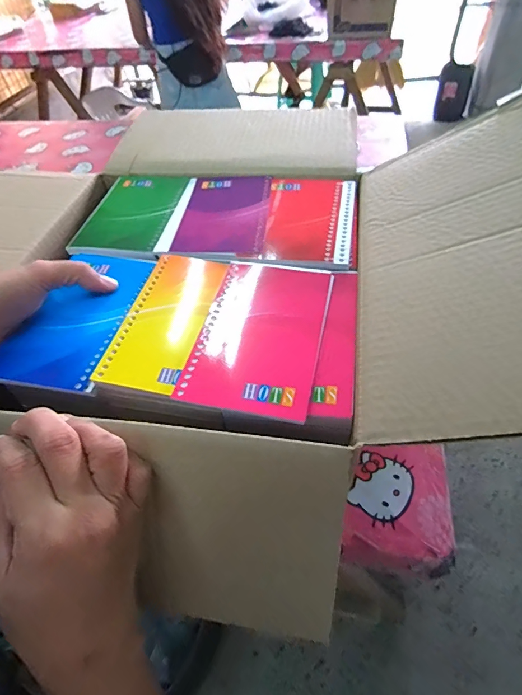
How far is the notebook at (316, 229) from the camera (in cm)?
35.0
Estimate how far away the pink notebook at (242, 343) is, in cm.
26.7
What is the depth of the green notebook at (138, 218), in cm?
37.9
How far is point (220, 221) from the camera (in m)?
0.366
